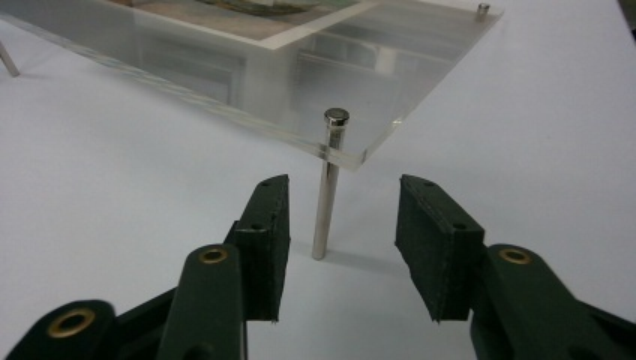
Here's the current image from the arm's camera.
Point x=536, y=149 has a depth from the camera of 170 mm.
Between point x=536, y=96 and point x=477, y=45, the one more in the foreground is point x=536, y=96.
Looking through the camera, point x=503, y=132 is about 180 mm away.
